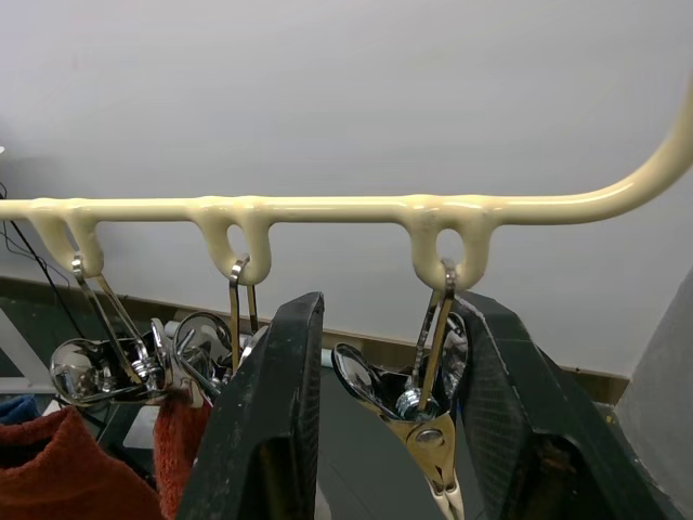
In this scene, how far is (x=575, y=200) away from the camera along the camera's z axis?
0.080m

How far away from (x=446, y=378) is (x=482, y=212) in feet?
0.142

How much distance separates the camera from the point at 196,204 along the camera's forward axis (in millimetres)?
101

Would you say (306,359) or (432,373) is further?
(432,373)

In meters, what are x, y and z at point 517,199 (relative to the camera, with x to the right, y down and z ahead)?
(0.033, -0.011, 0.083)

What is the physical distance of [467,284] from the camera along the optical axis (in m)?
0.093

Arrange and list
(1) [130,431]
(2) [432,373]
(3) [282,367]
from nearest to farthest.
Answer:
(3) [282,367]
(2) [432,373]
(1) [130,431]

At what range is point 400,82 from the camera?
0.726 m

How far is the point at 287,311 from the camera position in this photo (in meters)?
0.085

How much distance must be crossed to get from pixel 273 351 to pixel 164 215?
0.055 metres

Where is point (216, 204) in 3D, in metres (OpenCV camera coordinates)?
(-0.031, -0.013, 0.100)

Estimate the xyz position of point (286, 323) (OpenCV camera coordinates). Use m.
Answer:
(-0.012, 0.013, 0.081)

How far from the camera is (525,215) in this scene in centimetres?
8.2

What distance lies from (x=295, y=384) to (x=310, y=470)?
0.016 m

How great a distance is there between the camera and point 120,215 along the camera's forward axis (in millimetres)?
109

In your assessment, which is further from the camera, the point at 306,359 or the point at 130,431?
the point at 130,431

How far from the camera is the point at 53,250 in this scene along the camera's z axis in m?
0.121

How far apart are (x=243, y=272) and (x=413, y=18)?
69.4 centimetres

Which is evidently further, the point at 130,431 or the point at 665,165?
the point at 130,431

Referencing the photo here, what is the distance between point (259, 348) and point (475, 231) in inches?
1.91

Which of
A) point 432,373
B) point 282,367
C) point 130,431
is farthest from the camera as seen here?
point 130,431

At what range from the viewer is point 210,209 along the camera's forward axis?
10.0 cm
